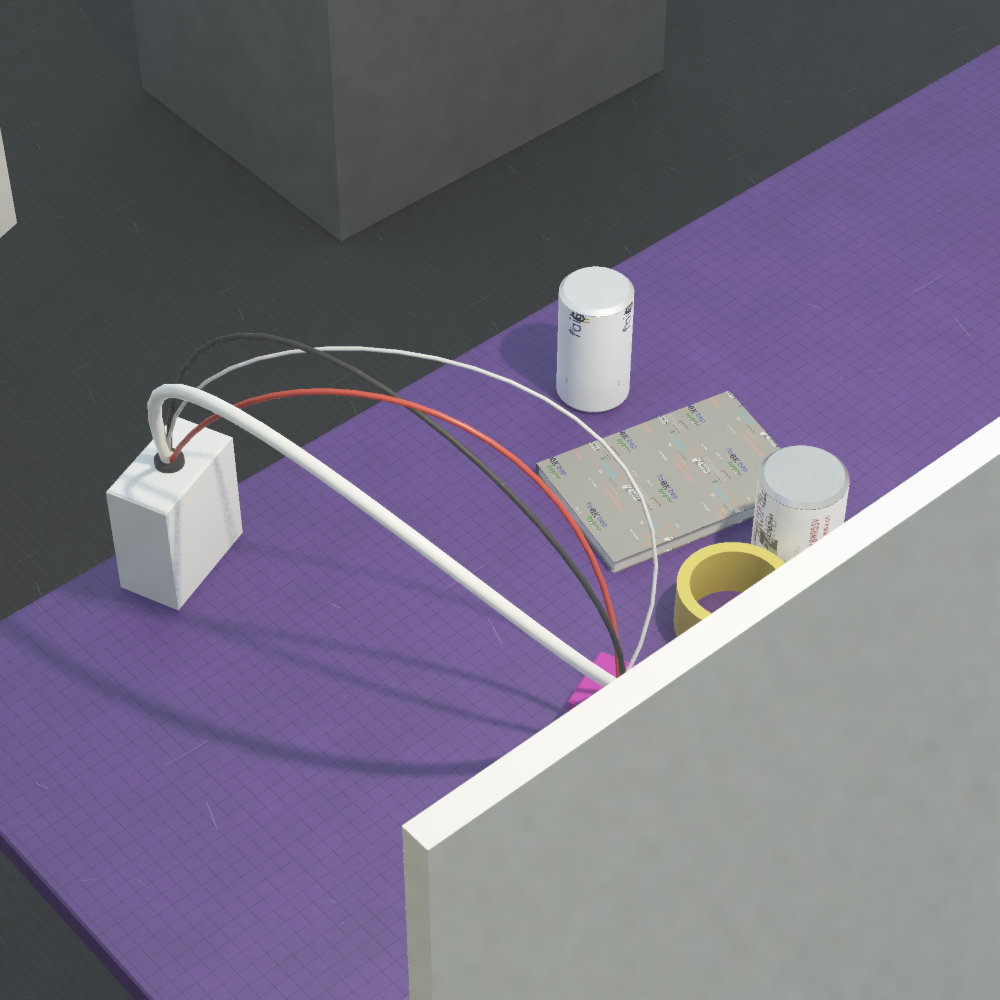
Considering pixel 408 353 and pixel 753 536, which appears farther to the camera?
pixel 753 536

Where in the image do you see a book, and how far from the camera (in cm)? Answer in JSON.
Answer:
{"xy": [673, 475], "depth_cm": 213.6}

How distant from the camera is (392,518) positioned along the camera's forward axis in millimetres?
1769

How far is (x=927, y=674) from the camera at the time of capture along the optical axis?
4.987 ft

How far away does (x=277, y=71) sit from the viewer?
3268mm

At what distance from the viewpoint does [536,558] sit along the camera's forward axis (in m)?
2.09

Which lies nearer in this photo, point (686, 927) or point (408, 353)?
point (686, 927)

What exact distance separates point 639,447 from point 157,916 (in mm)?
616

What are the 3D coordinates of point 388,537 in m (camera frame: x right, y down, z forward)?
(-0.095, 0.032, 2.103)

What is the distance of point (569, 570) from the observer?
2.08m

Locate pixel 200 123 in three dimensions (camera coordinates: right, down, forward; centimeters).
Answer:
(-42.8, -53.8, 351.5)

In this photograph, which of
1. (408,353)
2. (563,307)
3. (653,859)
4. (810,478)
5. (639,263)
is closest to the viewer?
(653,859)

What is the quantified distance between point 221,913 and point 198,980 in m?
0.06

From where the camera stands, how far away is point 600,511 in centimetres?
210.5

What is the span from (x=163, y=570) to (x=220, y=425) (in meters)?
1.11

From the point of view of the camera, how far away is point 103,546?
295.9 centimetres

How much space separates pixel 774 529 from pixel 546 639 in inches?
11.27

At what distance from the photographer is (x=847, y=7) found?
3.76m
